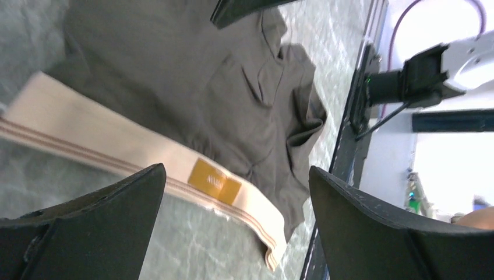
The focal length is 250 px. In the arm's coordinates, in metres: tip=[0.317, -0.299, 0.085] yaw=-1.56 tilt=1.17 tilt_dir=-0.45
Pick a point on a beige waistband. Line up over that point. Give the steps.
Beige waistband: at (53, 121)
Going straight down, the gripper lands at: (174, 168)
Offset right in the image ≈ -0.079 m
Offset up in the image ≈ 0.028 m
Image right, in the arm's axes = (cos(yaw), sin(yaw)) = (cos(-1.56), sin(-1.56)) = (0.011, -1.000)
Image up, in the arm's axes = (-sin(yaw), cos(yaw)) = (1.000, 0.011)
Move = offset right · image right + offset up · image up = -0.079 · (0.011, -1.000) + 0.028 · (1.000, 0.011) = (0.027, 0.079) m
Goal = tip + move = (0.317, -0.299) + (0.027, 0.079) = (0.344, -0.220) m
Length of the move = √(0.027² + 0.079²) = 0.083 m
Lined up already (within 0.02 m)? 0.083 ≥ 0.02, so no
